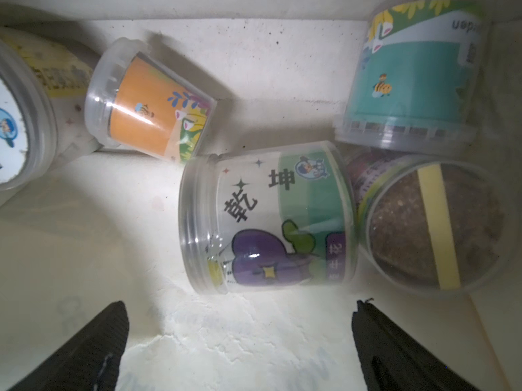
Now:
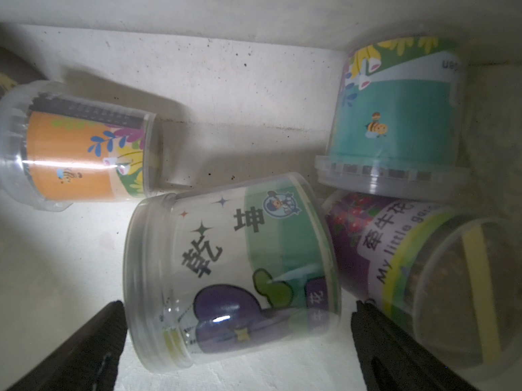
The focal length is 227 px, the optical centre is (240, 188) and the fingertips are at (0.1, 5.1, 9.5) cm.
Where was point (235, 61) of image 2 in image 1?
[268, 40]
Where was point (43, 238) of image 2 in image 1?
[109, 200]
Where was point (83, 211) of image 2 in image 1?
[139, 178]
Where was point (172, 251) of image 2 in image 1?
[216, 200]
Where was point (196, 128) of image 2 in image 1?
[232, 104]
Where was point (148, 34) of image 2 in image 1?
[193, 20]
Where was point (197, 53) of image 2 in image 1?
[234, 35]
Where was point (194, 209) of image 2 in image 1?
[235, 167]
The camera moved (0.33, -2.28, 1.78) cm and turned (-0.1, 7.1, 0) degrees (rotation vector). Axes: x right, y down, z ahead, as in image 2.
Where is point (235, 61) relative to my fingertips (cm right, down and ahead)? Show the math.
Same point in image 1: (268, 40)
Lens distortion: small
With the camera's turn undone = (268, 40) rotated by (0.1, -7.1, 0) degrees = (240, 41)
Parallax in y = 41 - 61 = -20 px
Pixels from centre = 41 - 188 = -147 px
Depth = (focal length * move down - pixels from centre * move ahead) / parallax = (227 * (-2.28) - (-147) * 1.78) / (-20) = (-517.56 - (-261.66)) / (-20) = -255.9 / (-20) = 12.8 cm
Right of the camera ~ -0.3 cm
Down from the camera ~ -6.7 cm
From the fingertips = (right, down, depth) - fingertips = (-0.3, -6.7, 12.8) - (0.1, 5.1, 9.5) = (-0.4, -11.8, 3.3) cm
If I closed now, would that point be between the fingertips? no
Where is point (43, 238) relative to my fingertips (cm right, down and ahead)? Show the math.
Same point in image 1: (109, 200)
Lens distortion: small
With the camera's turn undone = (109, 200) rotated by (0.1, -7.1, 0) degrees = (68, 201)
Parallax in y = 201 - 238 = -37 px
Pixels from centre = 201 - 188 = 13 px
Depth = (focal length * move down - pixels from centre * move ahead) / parallax = (227 * (-2.28) - 13 * 1.78) / (-37) = (-517.56 - 23.14) / (-37) = -540.7 / (-37) = 14.6 cm
Right of the camera ~ -12.7 cm
Down from the camera ~ 3.0 cm
From the fingertips = (right, down, depth) - fingertips = (-12.7, 3.0, 14.6) - (0.1, 5.1, 9.5) = (-12.8, -2.1, 5.1) cm
If I closed now, would that point be between the fingertips? no
